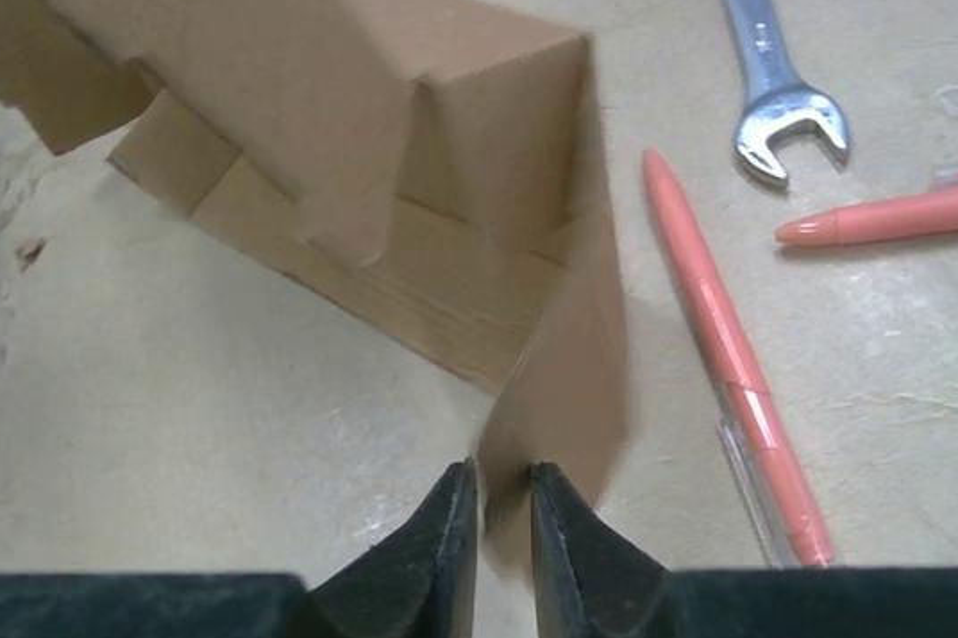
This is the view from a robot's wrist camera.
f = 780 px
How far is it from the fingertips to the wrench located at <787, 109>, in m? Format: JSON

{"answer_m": 0.156}

